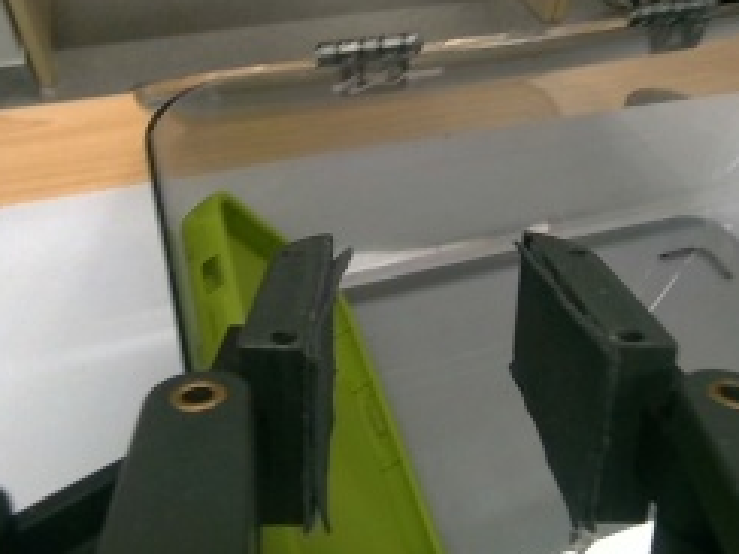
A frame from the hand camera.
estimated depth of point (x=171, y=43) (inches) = 57.0
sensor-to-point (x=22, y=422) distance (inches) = 8.3
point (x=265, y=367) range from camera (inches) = 3.0
